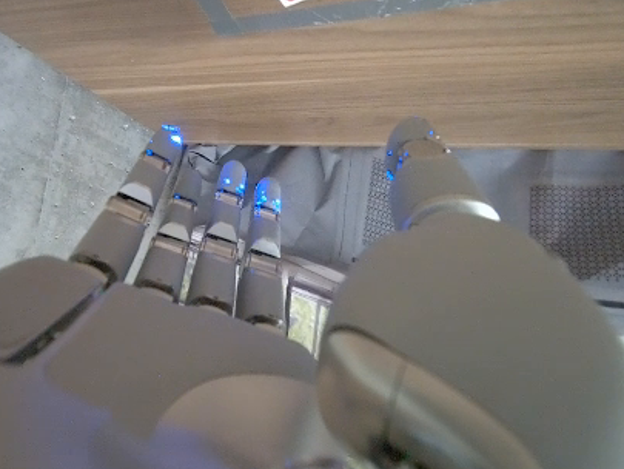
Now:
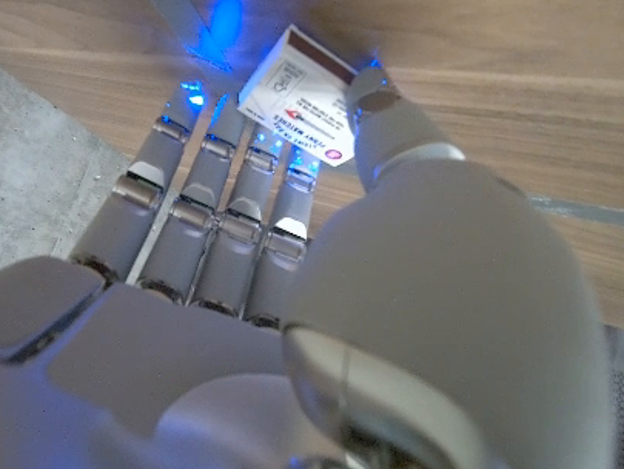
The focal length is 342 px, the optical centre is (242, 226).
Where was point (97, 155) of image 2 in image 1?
[68, 95]
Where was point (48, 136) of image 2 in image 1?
[18, 76]
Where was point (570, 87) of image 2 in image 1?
out of view
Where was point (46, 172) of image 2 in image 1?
[23, 112]
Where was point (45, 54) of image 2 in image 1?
out of view
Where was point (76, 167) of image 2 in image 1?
[50, 107]
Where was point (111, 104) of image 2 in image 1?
[74, 16]
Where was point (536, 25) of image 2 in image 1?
out of view
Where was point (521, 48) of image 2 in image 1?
out of view
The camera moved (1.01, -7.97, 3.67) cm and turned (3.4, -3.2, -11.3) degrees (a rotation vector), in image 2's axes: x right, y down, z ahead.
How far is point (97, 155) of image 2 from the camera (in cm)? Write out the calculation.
Match in image 1: (68, 95)
Lens distortion: small, but non-square pixels can throw off triangulation
Depth by eye ≈ 38.6 cm
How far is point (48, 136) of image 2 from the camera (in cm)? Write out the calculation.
Match in image 1: (18, 76)
Lens distortion: small, but non-square pixels can throw off triangulation
Depth by eye ≈ 33.6 cm
